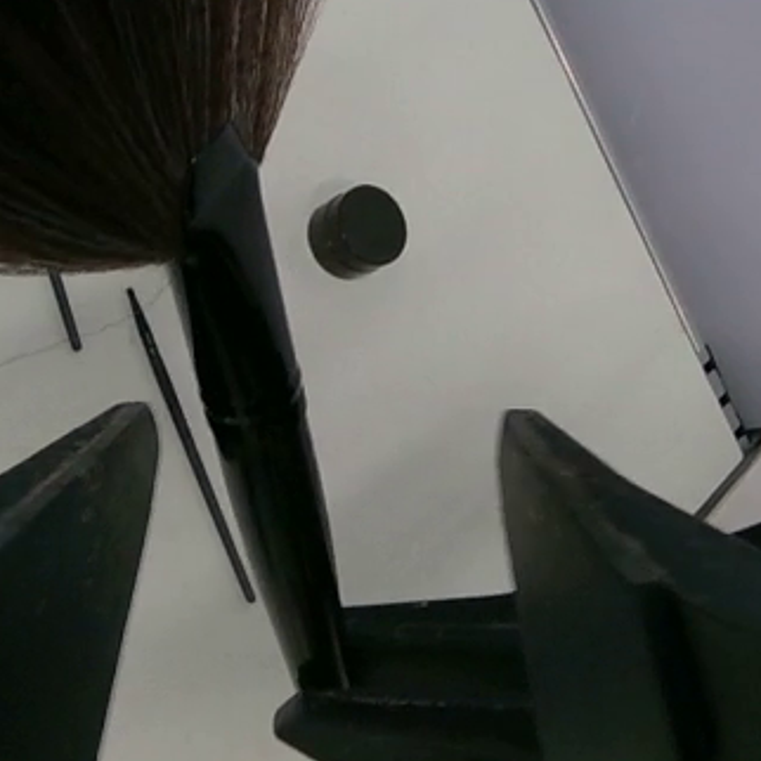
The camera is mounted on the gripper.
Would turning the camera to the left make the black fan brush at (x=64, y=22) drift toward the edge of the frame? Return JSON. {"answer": "no"}
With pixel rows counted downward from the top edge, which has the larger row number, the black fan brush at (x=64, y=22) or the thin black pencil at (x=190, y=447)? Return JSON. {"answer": "the thin black pencil"}
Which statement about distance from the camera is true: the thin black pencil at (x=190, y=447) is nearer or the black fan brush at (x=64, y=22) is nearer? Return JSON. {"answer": "the black fan brush is nearer"}
